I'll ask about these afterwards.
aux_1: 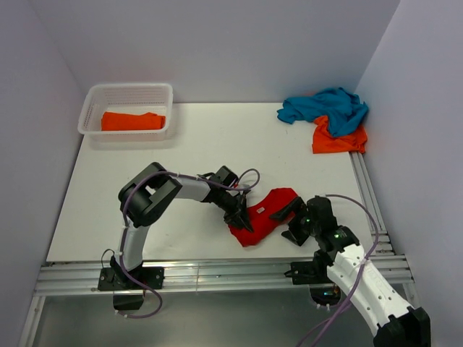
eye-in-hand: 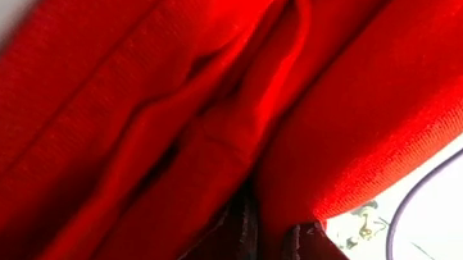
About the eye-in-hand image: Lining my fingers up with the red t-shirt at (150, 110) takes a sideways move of 2.7 cm to the left.
